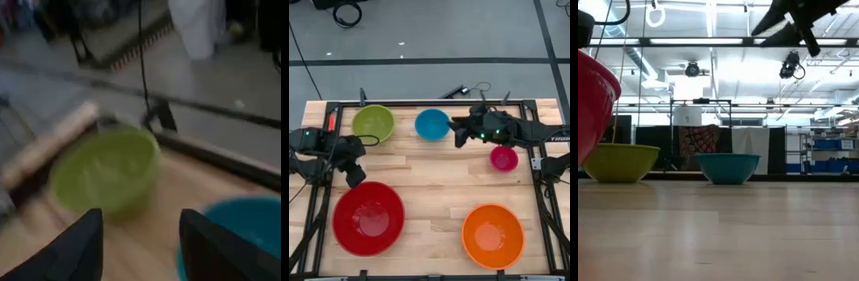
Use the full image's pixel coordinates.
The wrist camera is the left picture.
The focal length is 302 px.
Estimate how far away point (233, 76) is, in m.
2.25
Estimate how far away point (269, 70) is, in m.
2.13
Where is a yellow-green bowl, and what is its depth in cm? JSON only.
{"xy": [108, 172], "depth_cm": 56.5}
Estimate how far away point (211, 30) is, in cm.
245.6
